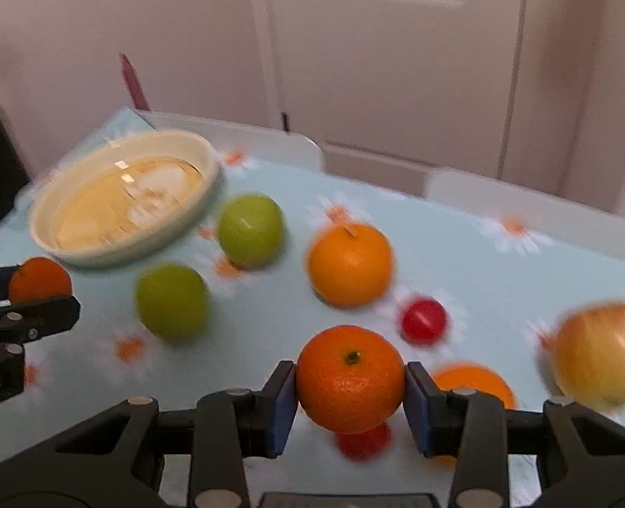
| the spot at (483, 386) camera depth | 0.205 meters |
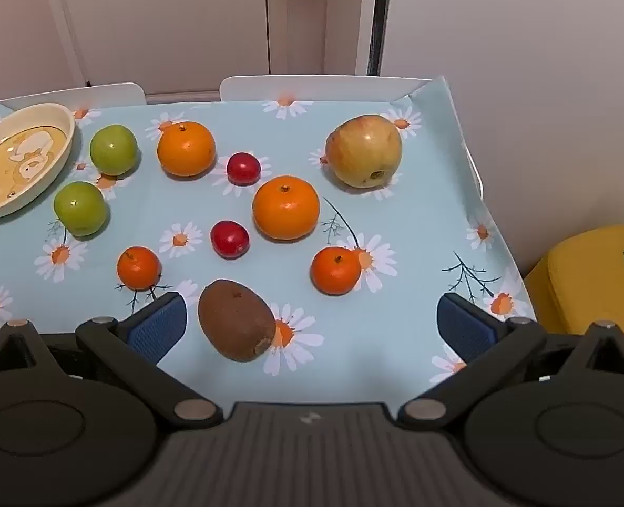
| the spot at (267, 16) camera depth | 1.129 meters |
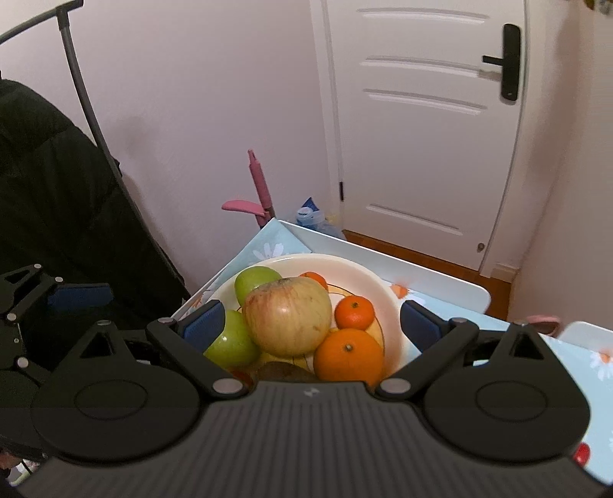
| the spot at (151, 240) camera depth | 0.470 meters |
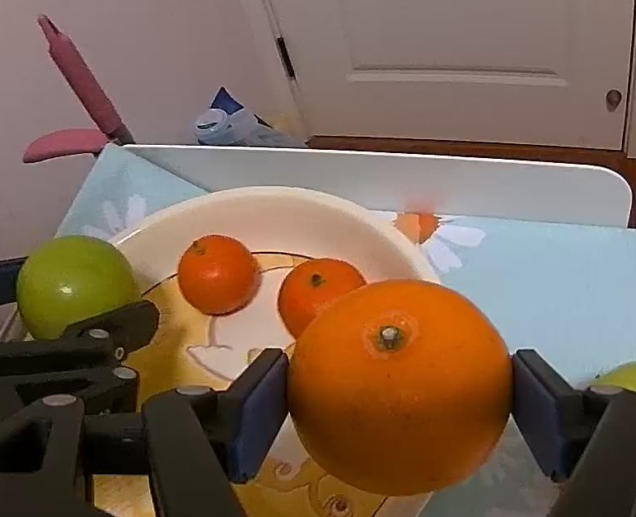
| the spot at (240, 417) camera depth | 0.106 meters |
